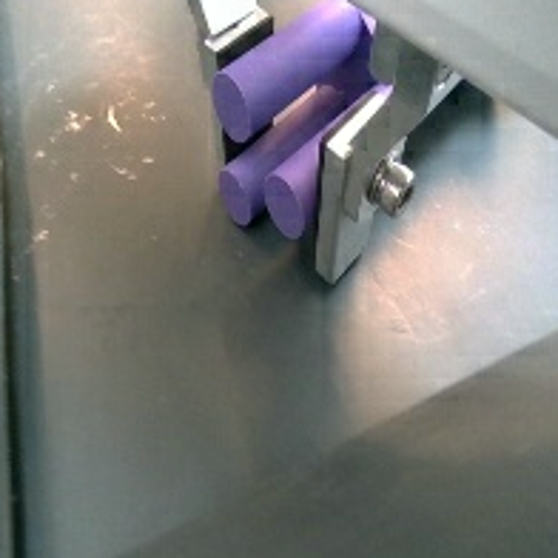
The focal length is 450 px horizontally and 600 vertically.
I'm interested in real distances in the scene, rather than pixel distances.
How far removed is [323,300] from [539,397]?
0.201 ft

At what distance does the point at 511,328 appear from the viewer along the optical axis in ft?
0.443

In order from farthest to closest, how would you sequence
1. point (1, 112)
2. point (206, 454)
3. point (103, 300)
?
1. point (1, 112)
2. point (103, 300)
3. point (206, 454)

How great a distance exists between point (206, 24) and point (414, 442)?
10.0 centimetres

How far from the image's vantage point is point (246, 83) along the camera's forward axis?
0.121 m

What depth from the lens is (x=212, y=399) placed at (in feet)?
0.388

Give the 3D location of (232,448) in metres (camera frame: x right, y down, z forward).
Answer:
(-0.012, 0.032, 0.112)

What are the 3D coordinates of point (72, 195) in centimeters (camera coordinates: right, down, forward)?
(-7.3, -2.2, 15.5)

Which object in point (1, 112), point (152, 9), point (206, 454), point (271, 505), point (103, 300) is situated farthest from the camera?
point (152, 9)

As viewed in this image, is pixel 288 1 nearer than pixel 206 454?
No

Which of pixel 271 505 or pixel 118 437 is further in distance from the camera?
pixel 118 437

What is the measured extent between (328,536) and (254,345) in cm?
5.9

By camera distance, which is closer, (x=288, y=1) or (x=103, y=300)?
(x=103, y=300)

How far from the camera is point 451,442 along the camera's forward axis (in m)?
0.089

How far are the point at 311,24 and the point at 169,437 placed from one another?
0.325 feet

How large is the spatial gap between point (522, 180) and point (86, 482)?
6.58 inches

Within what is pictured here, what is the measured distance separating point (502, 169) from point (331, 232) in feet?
0.286

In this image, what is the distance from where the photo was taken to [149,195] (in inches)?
6.15

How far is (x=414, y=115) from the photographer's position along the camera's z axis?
4.19 inches

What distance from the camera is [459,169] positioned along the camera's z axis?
0.172 m

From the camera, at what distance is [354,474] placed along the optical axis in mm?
91

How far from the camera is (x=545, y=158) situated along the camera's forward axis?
7.04 inches

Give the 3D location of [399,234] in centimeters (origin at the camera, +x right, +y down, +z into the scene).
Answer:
(4.1, -1.1, 15.3)
